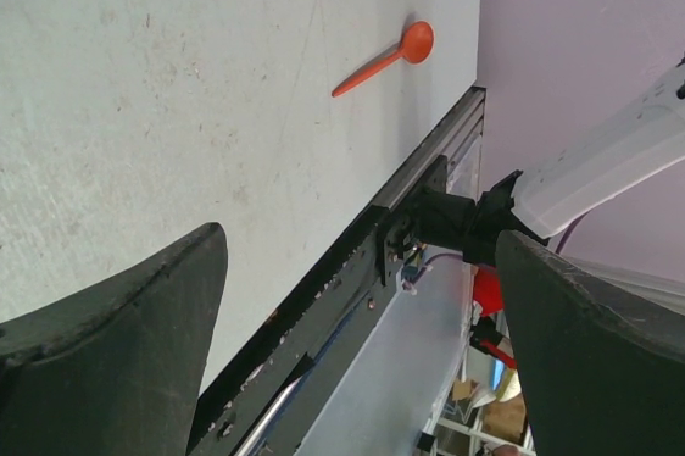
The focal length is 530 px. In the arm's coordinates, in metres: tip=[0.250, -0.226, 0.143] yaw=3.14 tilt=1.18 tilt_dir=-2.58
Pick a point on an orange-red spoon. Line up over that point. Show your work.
Orange-red spoon: at (418, 37)
Spot straight below the gripper: (48, 169)
Offset right in the picture ≈ 0.375 m
Offset up in the picture ≈ 0.014 m
Picture right, in the arm's axes = (cos(yaw), sin(yaw)) = (cos(3.14), sin(3.14)) = (-1.000, 0.002)
Picture up, in the arm's axes = (-sin(yaw), cos(yaw)) = (-0.002, -1.000)
Move = offset right · picture right + offset up · picture up = 0.375 · (-1.000, 0.002) + 0.014 · (-0.002, -1.000) = (-0.375, -0.013) m
New position = tip + move = (0.250, -0.226) + (-0.375, -0.013) = (-0.125, -0.239) m
Length of the move = √((-0.375)² + (-0.013)²) = 0.375 m
Lined up already (within 0.02 m)? 0.375 ≥ 0.02, so no
